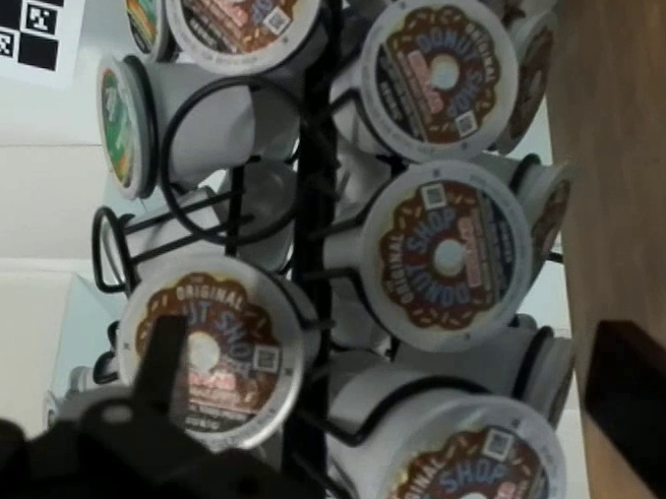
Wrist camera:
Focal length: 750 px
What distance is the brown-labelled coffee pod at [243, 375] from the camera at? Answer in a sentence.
From the viewpoint of this photo, the brown-labelled coffee pod at [243, 375] is 17.9 cm away.

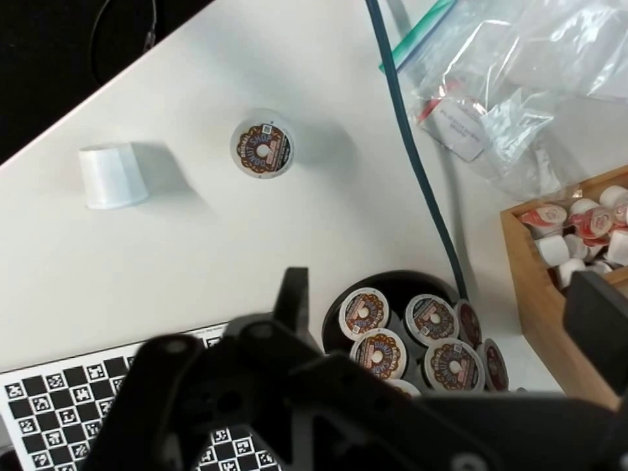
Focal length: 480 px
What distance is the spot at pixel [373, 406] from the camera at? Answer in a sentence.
From the viewpoint of this photo, the spot at pixel [373, 406] is 8.4 cm away.

